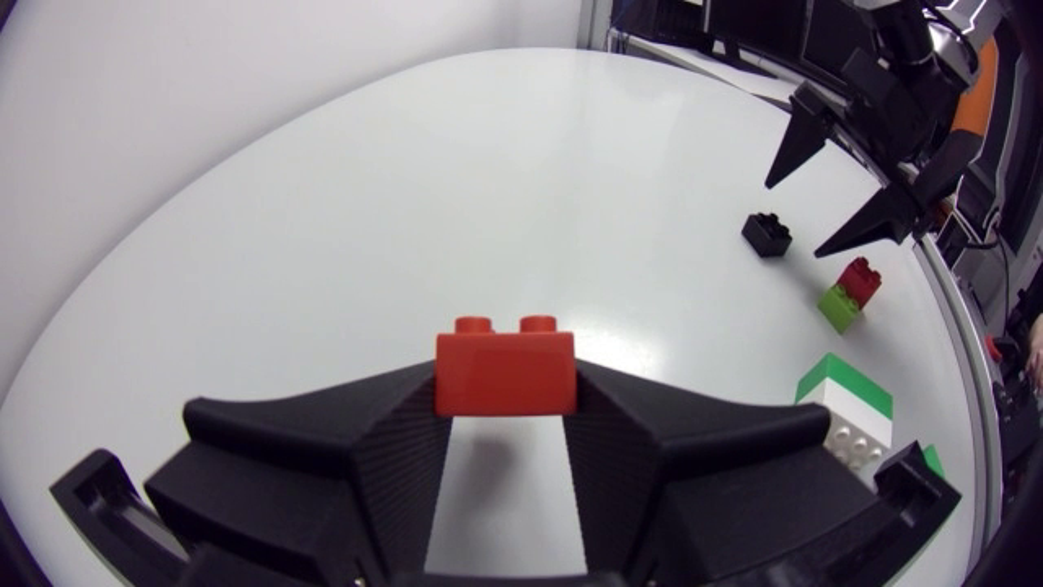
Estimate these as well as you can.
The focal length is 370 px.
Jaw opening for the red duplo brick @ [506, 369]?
20mm.
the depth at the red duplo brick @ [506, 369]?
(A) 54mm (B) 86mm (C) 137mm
(B)
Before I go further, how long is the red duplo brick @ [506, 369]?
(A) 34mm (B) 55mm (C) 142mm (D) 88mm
(A)
